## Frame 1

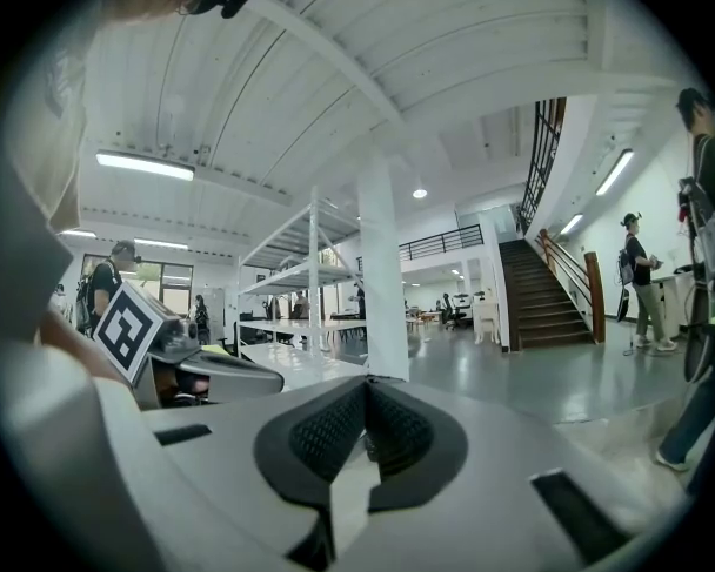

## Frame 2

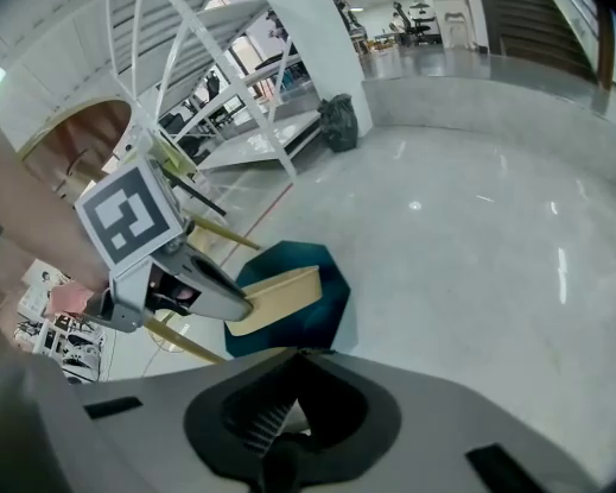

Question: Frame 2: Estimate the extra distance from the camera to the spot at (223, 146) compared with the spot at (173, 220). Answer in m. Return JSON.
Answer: {"result_m": 2.02}

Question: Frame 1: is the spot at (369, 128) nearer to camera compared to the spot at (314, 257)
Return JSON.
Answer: {"result": false}

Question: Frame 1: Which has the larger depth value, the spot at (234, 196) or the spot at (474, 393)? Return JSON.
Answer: {"result": "spot at (234, 196)"}

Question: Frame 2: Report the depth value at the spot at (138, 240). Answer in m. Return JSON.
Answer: {"result_m": 0.09}

